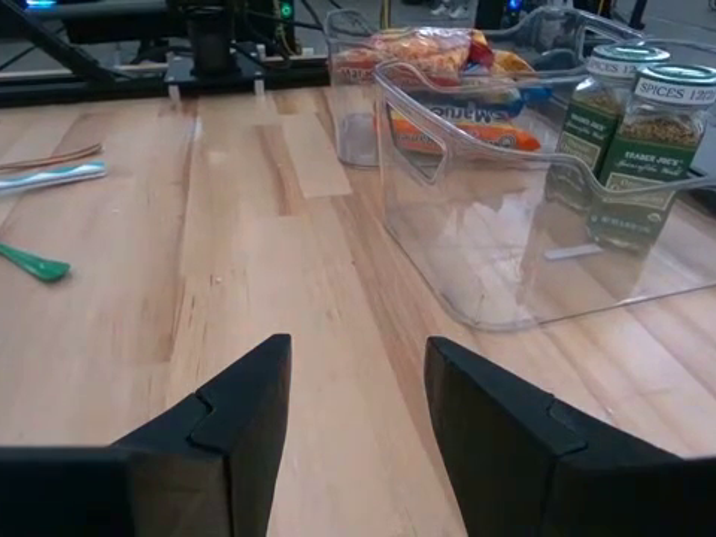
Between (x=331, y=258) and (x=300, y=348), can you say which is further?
(x=331, y=258)

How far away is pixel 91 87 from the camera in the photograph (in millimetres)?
550

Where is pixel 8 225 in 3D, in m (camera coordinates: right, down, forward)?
(-0.261, -0.032, 0.340)

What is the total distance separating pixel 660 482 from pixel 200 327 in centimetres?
24.7

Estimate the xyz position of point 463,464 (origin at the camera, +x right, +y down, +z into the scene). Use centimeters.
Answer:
(1.8, 3.4, 8.5)

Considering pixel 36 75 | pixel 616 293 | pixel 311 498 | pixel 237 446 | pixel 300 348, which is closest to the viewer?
pixel 237 446

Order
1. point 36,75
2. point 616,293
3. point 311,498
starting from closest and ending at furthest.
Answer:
1. point 311,498
2. point 616,293
3. point 36,75

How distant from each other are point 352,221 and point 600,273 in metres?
0.165

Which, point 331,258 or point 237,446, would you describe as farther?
point 331,258

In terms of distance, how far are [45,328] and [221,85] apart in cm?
41.4

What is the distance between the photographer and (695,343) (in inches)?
10.47

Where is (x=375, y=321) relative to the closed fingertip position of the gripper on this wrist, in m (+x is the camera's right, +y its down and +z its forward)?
(0.007, 0.011, 0.161)

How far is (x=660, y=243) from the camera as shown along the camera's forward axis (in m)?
0.346

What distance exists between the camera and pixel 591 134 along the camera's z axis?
12.53 inches

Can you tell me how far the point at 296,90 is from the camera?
0.621 meters

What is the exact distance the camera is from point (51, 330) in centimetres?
25.7

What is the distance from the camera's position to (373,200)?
38.4cm

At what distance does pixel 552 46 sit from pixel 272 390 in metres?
0.496

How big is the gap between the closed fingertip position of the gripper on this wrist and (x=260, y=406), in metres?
0.042

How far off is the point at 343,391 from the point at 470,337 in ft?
0.254

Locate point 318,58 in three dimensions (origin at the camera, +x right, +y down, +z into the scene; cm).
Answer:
(-5.3, -27.7, 63.8)

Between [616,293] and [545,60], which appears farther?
[545,60]

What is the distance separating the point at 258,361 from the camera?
0.087 metres

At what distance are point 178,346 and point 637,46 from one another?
0.333 m

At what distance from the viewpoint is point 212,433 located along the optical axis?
0.200 feet

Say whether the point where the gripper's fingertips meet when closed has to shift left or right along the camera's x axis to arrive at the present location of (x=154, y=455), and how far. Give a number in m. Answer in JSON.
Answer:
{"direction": "left", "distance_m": 0.018}

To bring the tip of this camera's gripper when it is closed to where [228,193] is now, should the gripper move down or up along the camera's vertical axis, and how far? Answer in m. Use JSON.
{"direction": "up", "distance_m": 0.080}
